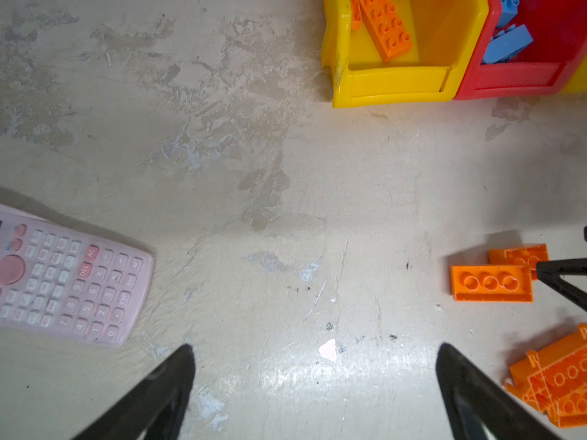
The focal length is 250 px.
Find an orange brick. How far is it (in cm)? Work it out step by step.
Pixel: (480, 282)
Opposite edges: (492, 265), (492, 301)
Apparent size = 301 − 265 = 36 px
True size ≈ 3.4 cm
Depth = focal length × true size ÷ apparent size = 250 × 3.4 ÷ 36 = 23.6 cm
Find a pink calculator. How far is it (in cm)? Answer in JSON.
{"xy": [61, 282], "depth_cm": 19.4}
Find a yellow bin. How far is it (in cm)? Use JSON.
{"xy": [443, 24], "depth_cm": 22.8}
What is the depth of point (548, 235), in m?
0.27
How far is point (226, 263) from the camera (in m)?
0.23
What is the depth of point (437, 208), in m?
0.26
